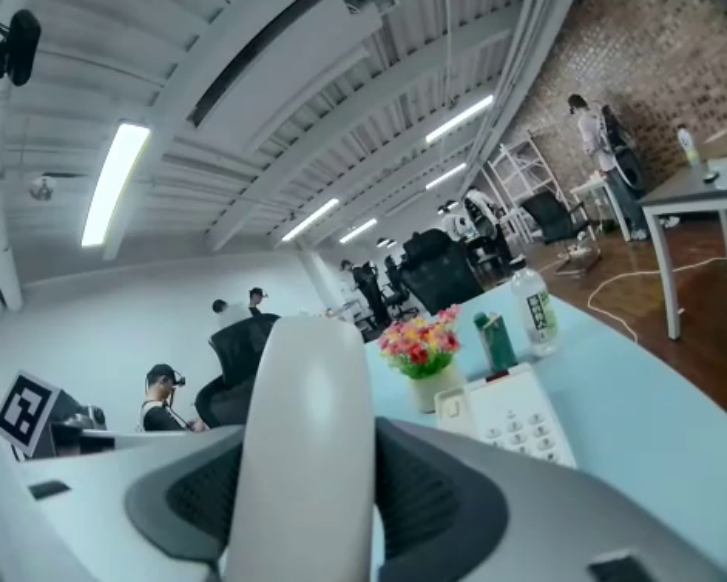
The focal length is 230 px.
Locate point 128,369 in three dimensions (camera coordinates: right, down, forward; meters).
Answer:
(-2.262, 0.770, 1.506)

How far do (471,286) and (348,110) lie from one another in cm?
233.5

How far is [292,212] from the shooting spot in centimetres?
404.3

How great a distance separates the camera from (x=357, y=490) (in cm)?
7.4

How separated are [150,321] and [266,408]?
9.660 feet

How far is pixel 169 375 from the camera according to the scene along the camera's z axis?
4.046 ft

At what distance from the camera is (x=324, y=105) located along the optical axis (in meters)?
2.259

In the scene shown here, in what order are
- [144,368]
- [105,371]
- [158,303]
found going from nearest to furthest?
[105,371], [144,368], [158,303]

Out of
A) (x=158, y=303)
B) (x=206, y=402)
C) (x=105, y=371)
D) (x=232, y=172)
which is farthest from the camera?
(x=232, y=172)

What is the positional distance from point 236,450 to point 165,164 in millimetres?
2779

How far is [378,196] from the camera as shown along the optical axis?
5.020m

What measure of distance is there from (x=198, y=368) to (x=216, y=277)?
1.406 m

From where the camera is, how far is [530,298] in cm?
40.6

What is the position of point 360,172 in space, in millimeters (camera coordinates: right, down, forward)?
(-4, -2102, 3938)

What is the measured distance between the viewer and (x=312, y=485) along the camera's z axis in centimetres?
6.9

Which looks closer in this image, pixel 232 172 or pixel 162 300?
pixel 162 300

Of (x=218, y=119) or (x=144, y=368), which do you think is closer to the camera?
(x=218, y=119)

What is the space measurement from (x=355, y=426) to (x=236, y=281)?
12.260ft

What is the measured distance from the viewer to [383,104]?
2264 millimetres

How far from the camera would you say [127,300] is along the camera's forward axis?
1.760 m

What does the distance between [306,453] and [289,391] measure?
0.026 meters

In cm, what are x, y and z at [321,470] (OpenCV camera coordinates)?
(-1.3, 6.8, 7.4)

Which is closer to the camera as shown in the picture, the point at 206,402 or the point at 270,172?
the point at 206,402
